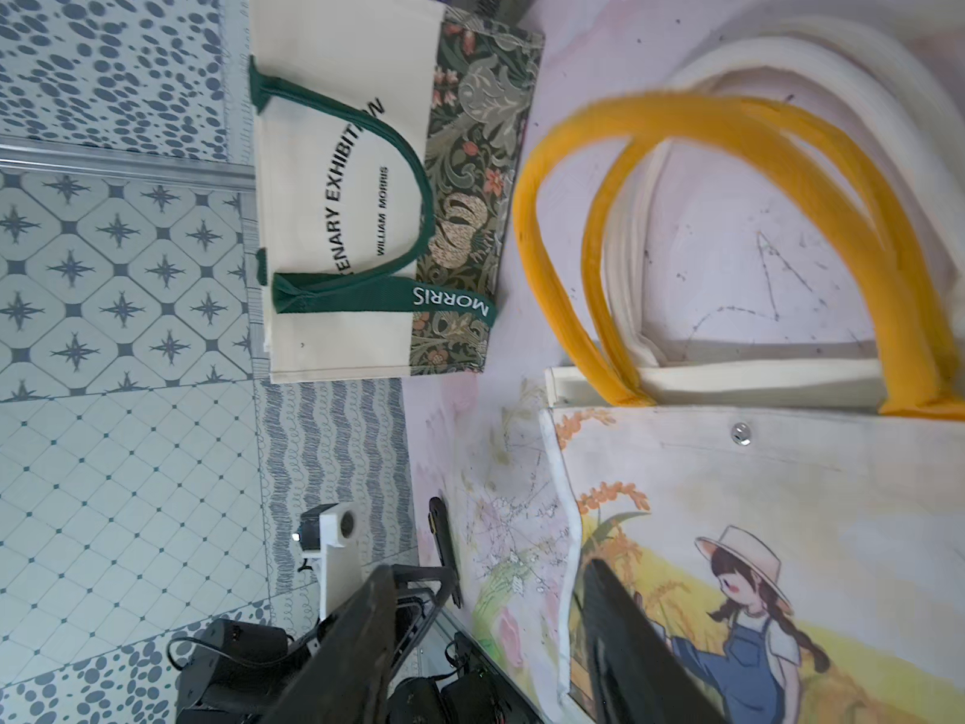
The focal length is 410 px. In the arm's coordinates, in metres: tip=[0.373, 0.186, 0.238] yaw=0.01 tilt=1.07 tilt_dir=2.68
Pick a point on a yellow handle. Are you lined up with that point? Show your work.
Yellow handle: pixel (922, 383)
Spot straight below the gripper: (824, 460)
Error right in the picture ~ 0.030 m
Error up in the picture ~ 0.038 m
Picture right, in the arm's axes = (cos(yaw), sin(yaw)) = (cos(0.01), sin(0.01)) = (1.000, 0.010)
Picture up, in the arm's axes = (-sin(yaw), cos(yaw)) = (-0.010, 1.000)
Move = error right * picture right + error up * picture up = 0.030 * (1.000, 0.010) + 0.038 * (-0.010, 1.000) = (0.030, 0.038) m
Goal = tip + move = (0.373, 0.186) + (0.030, 0.038) = (0.403, 0.224) m
Distance to move = sqrt(0.030**2 + 0.038**2) = 0.048 m
Lined up (within 0.02 m)? 0.048 >= 0.02, so no
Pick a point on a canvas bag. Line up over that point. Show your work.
Canvas bag: pixel (388, 88)
Spot straight below the gripper: (824, 460)
Error right in the picture ~ -0.285 m
Error up in the picture ~ 0.257 m
Picture right, in the arm's axes = (cos(yaw), sin(yaw)) = (cos(0.01), sin(0.01)) = (1.000, 0.010)
Picture up, in the arm's axes = (-sin(yaw), cos(yaw)) = (-0.010, 1.000)
Move = error right * picture right + error up * picture up = -0.285 * (1.000, 0.010) + 0.257 * (-0.010, 1.000) = (-0.288, 0.254) m
Goal = tip + move = (0.373, 0.186) + (-0.288, 0.254) = (0.085, 0.440) m
Distance to move = sqrt((-0.288)**2 + 0.254**2) = 0.384 m
Lined up already (within 0.02 m)? 0.384 >= 0.02, so no
